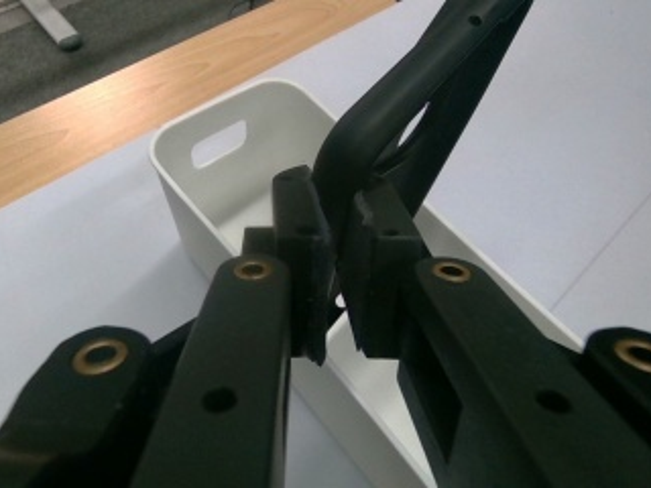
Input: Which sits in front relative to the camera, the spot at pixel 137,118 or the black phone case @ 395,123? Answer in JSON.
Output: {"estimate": "black phone case @ 395,123"}
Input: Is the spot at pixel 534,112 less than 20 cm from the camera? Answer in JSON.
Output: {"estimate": false}
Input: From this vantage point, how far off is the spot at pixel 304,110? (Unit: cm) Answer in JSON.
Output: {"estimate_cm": 25.9}
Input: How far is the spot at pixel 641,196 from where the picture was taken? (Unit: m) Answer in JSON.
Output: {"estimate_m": 0.376}
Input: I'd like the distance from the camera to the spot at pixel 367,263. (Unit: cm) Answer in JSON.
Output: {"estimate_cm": 9.0}
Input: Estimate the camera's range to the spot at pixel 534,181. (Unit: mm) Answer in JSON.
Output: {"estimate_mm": 368}
